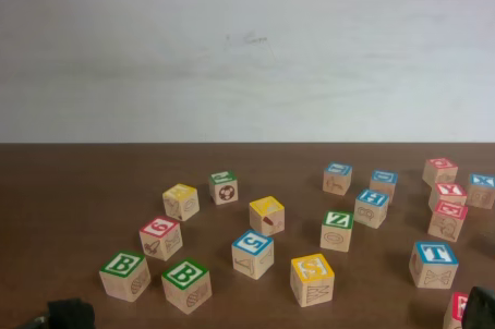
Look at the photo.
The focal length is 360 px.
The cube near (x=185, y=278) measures 4.2 cm across.
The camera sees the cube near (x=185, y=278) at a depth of 30.2 cm.
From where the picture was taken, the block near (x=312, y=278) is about 30.0 cm away.
